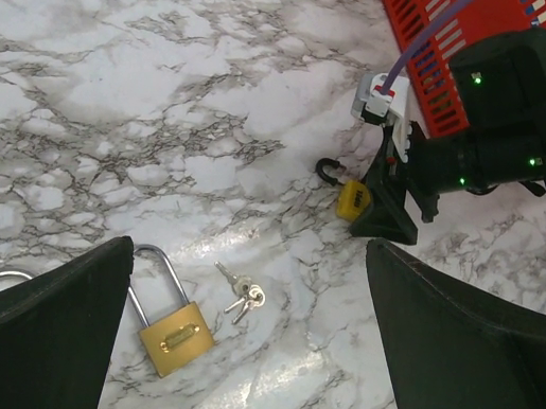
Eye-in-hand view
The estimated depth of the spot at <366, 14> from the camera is 0.622 metres.
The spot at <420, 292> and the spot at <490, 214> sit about 0.609 metres from each other.
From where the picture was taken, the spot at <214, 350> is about 0.395 metres away.
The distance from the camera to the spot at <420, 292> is 0.100 metres.
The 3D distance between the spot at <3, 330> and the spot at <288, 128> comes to 0.445 metres.
